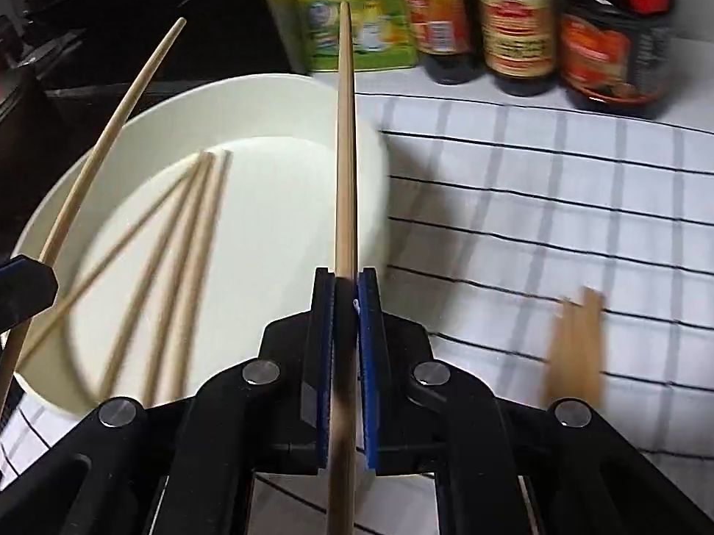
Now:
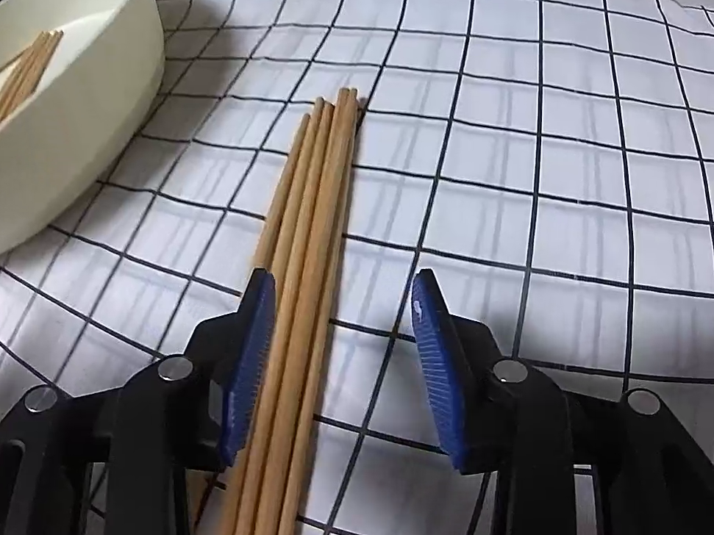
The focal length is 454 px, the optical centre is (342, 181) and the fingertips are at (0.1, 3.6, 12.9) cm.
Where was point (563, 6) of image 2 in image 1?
out of view
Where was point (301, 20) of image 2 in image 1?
[519, 186]
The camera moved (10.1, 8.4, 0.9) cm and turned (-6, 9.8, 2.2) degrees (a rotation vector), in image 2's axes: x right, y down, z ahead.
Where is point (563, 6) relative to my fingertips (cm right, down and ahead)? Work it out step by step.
Same point in image 1: out of view, so can't triangulate
Depth ≈ 26.3 cm
Right of the camera ≈ 14.9 cm
Down from the camera ≈ -11.8 cm
From the fingertips = (right, down, depth) - fingertips = (14.9, -11.8, 26.3) - (0.1, 3.6, 12.9) = (14.8, -15.4, 13.4) cm
If I closed now, would that point be between the fingertips? no
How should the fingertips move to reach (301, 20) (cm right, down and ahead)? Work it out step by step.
Same point in image 1: (519, 186)
Lens distortion: too large to triangulate
Depth ≈ 31.6 cm
Right of the camera ≈ -3.0 cm
Down from the camera ≈ -11.8 cm
From the fingertips = (right, down, depth) - fingertips = (-3.0, -11.8, 31.6) - (0.1, 3.6, 12.9) = (-3.1, -15.4, 18.7) cm
If I closed now, would that point be between the fingertips? no
